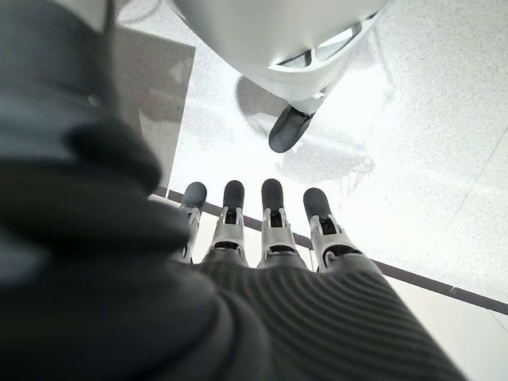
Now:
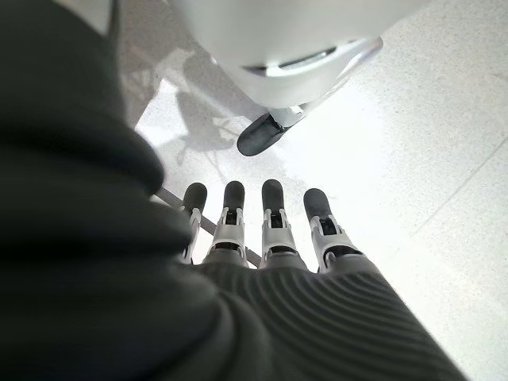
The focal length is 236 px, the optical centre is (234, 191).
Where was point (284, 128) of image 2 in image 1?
[310, 115]
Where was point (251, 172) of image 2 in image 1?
[289, 166]
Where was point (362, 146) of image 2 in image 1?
[395, 105]
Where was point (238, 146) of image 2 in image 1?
[270, 143]
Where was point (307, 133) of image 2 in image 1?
[334, 111]
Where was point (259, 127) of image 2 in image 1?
[286, 120]
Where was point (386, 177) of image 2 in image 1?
[431, 127]
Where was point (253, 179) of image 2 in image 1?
[293, 172]
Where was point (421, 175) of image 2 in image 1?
[468, 115]
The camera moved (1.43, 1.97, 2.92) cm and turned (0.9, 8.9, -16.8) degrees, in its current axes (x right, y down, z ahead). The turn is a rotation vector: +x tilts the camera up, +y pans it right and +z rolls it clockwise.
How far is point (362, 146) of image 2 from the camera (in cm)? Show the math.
In image 1: (395, 105)
Lens distortion: small
Corrected for the turn = (395, 105) rotated by (-0.9, -8.9, 16.8) degrees = (361, 157)
Disparity in y = 157 - 146 = 11 px
Pixels from centre = 157 - 191 = -34 px
Depth = (focal length * move down - pixels from centre * move ahead) / disparity = (236 * 1.97 - (-34) * 2.92) / 11 = (464.92 - (-99.28)) / 11 = 564.2 / 11 = 51.3 cm
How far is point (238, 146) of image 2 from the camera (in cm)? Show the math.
In image 1: (270, 143)
Lens distortion: small
Corrected for the turn = (270, 143) rotated by (-0.9, -8.9, 16.8) degrees = (245, 154)
Disparity in y = 154 - 146 = 8 px, too small to triangulate
Depth ~ 53.3 cm
